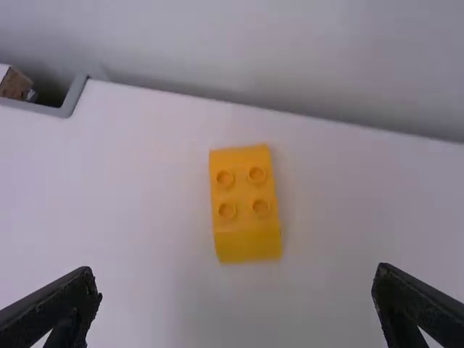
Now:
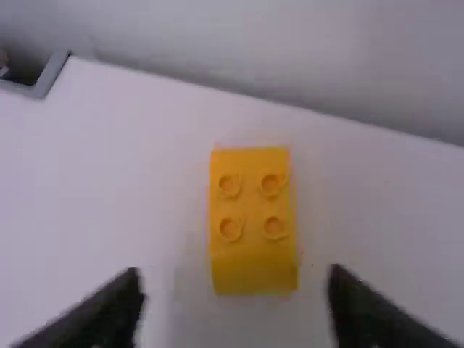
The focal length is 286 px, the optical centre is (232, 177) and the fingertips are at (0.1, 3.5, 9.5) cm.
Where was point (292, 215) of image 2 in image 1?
[275, 198]
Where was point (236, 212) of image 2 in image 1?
[231, 198]
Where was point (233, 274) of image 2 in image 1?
[232, 245]
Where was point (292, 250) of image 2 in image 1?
[277, 224]
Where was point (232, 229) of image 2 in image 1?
[228, 211]
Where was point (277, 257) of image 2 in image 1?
[264, 230]
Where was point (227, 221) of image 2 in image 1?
[224, 205]
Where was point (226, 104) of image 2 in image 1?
[220, 113]
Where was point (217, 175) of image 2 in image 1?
[215, 171]
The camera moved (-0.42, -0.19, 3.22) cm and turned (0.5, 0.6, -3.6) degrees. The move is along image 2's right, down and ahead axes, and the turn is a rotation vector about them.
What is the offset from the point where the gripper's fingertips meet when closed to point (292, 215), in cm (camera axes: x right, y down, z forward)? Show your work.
Match in image 1: (275, 198)
Lens distortion: small
With the camera's turn undone = (275, 198) rotated by (-0.5, -0.6, 3.6) degrees = (270, 203)
Shift in x = 270 - 292 = -22 px
Pixels from centre = 270 - 232 = 38 px
Depth = (focal length * move right - pixels from centre * move ahead) / shift = (286 * (-0.42) - 38 * 3.22) / (-22) = (-120.12 - 122.36) / (-22) = -242.48 / (-22) = 11.0 cm
Right of the camera = (x - centre x) * depth / focal length = (292 - 232) * 11.0 / 286 = 2.3 cm
Down from the camera = (y - centre y) * depth / focal length = (215 - 177) * 11.0 / 286 = 1.5 cm
From the fingertips = (right, down, depth) - fingertips = (2.3, 1.5, 11.0) - (0.1, 3.5, 9.5) = (2.2, -2.0, 1.5) cm
Between the fingers? no
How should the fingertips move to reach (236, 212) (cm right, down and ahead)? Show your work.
Match in image 1: (231, 198)
Lens distortion: small
With the camera's turn undone = (231, 198) rotated by (-0.5, -0.6, 3.6) degrees = (227, 200)
Shift in y = 200 - 212 = -12 px
Pixels from centre = 200 - 177 = 23 px
Depth = (focal length * move down - pixels from centre * move ahead) / shift = (286 * (-0.19) - 23 * 3.22) / (-12) = (-54.34 - 74.06) / (-12) = -128.4 / (-12) = 10.7 cm
Right of the camera = (x - centre x) * depth / focal length = (236 - 232) * 10.7 / 286 = 0.1 cm
Down from the camera = (y - centre y) * depth / focal length = (212 - 177) * 10.7 / 286 = 1.3 cm
From the fingertips = (right, down, depth) - fingertips = (0.1, 1.3, 10.7) - (0.1, 3.5, 9.5) = (0.0, -2.2, 1.2) cm
Between the fingers? no
